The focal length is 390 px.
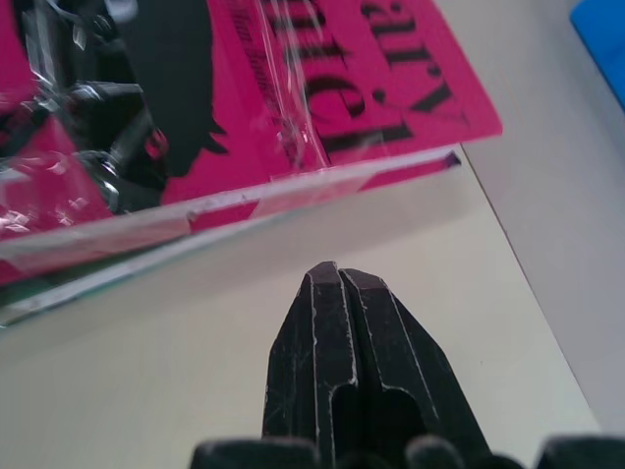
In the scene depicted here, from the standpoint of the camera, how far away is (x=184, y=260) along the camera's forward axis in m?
0.15

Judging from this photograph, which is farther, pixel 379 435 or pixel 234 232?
pixel 234 232

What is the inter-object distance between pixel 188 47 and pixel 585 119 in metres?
0.28

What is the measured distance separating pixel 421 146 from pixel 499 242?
0.10 meters

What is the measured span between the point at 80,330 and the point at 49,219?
5.9 centimetres

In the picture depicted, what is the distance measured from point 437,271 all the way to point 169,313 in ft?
0.42

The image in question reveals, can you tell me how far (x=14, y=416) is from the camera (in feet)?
0.40

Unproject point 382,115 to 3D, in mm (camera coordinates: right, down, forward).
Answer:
(26, -43, 142)

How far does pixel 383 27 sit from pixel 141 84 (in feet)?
0.32

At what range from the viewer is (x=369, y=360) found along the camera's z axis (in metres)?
0.06

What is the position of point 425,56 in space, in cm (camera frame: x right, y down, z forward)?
(4.6, -7.2, 15.8)

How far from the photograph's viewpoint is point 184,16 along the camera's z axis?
12.0cm

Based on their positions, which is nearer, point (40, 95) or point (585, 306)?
point (40, 95)

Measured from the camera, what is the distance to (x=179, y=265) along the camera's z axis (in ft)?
0.49

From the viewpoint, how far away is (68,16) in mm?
105

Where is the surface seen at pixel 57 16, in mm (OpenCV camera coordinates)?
(-69, -59, 104)

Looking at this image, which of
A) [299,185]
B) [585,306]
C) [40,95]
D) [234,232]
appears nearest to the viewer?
[40,95]

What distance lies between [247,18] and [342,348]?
116 millimetres

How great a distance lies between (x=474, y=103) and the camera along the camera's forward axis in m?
0.16

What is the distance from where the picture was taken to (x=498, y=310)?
20.5 cm

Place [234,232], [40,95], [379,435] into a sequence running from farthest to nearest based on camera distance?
[234,232] > [40,95] > [379,435]

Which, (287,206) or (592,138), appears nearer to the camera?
(287,206)

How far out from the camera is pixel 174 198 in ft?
0.34
